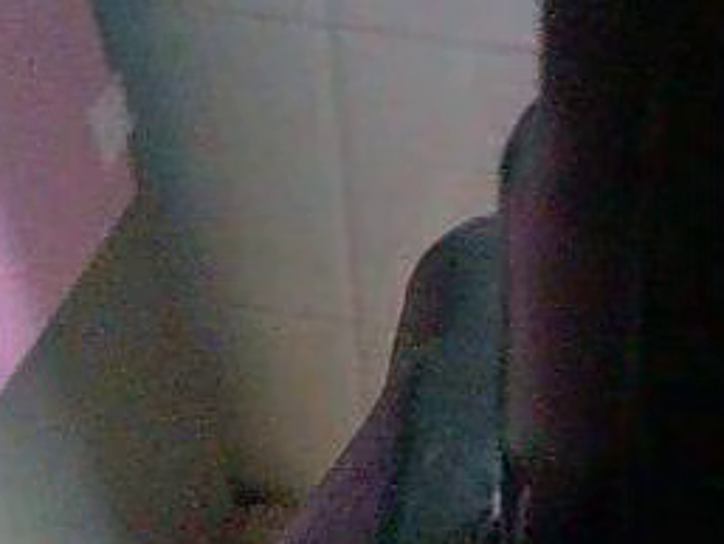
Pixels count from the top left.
1. Check which of point (46, 119) and point (477, 455) is farther from the camera.
Point (46, 119).
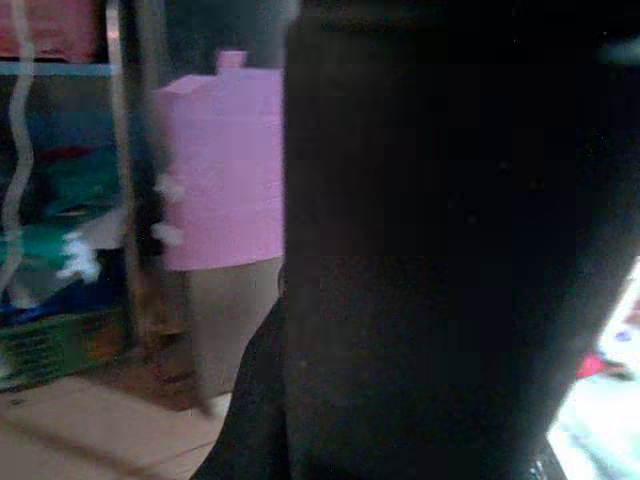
2. Check which of the dark grip near (440, 251) and point (187, 261) is farther from the camera.
Point (187, 261).
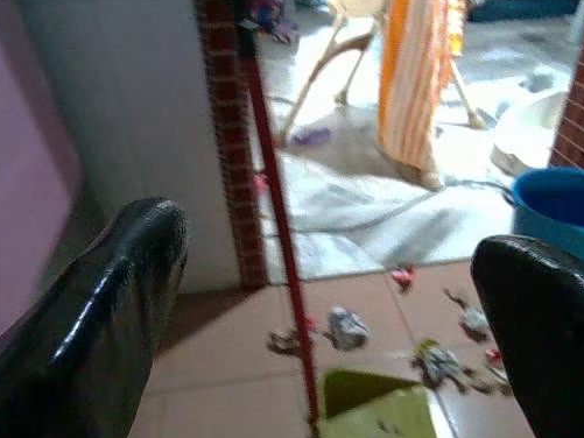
3. Check which of the orange striped cloth near (420, 46) and point (400, 277) is farther from the camera.
The orange striped cloth near (420, 46).
